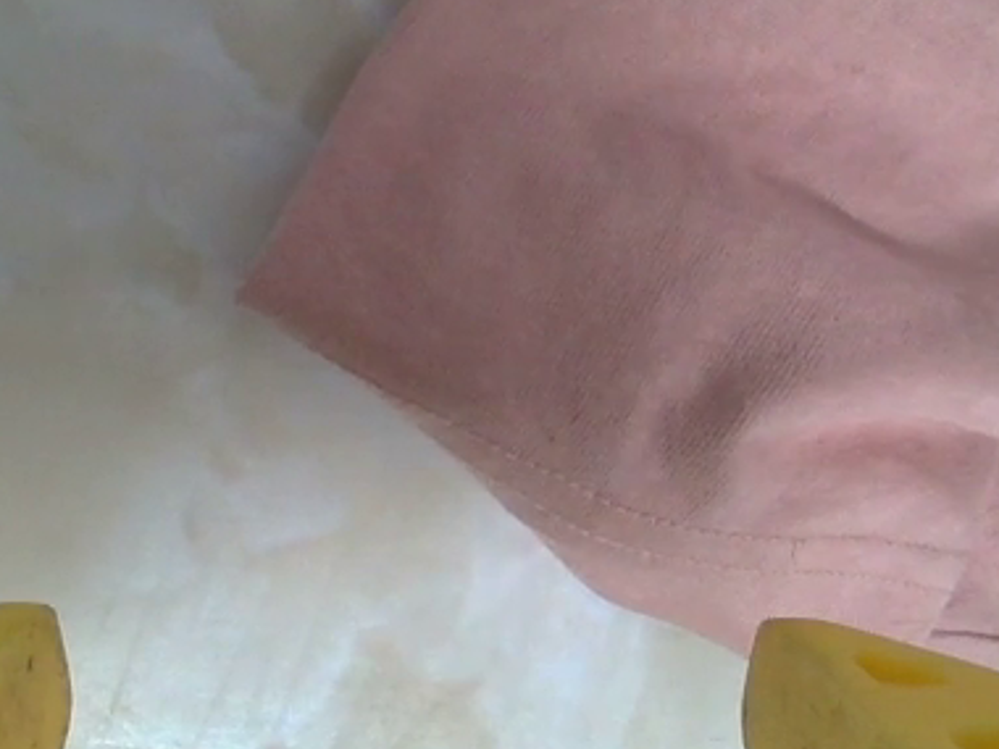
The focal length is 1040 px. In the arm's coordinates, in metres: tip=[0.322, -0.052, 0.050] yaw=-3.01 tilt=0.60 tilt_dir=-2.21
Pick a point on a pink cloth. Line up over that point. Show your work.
Pink cloth: at (800, 232)
Where the gripper would land: (279, 553)
Gap right in the image ~ 0.063 m
Gap up in the image ~ 0.040 m
Image right, in the arm's axes = (cos(yaw), sin(yaw)) = (cos(-3.01), sin(-3.01)) = (-0.991, -0.131)
Image up, in the arm's axes = (-sin(yaw), cos(yaw)) = (0.131, -0.991)
Move = gap right * image right + gap up * image up = 0.063 * (-0.991, -0.131) + 0.040 * (0.131, -0.991) = (-0.057, -0.048) m
Target = tip + move = (0.322, -0.052) + (-0.057, -0.048) = (0.265, -0.100) m
Distance to move = sqrt((-0.057)**2 + (-0.048)**2) = 0.075 m
Lined up already (within 0.02 m)? 0.075 >= 0.02, so no
